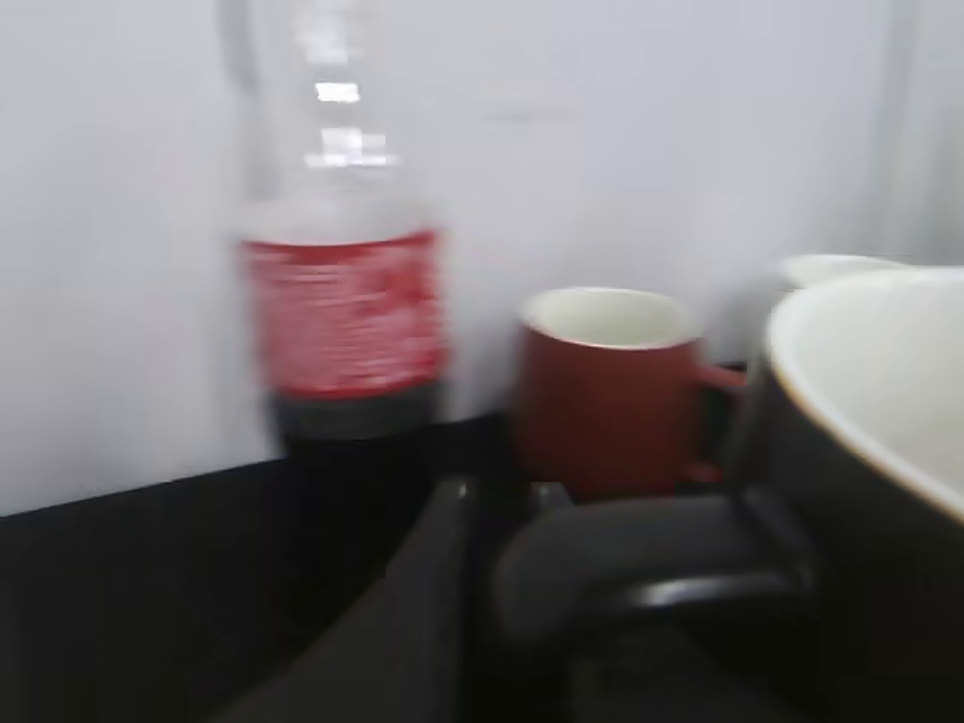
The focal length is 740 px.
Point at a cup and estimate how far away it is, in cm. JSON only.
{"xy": [610, 375], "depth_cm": 31.1}
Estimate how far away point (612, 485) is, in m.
0.323
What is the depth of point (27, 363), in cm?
31.8
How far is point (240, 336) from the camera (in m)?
0.350
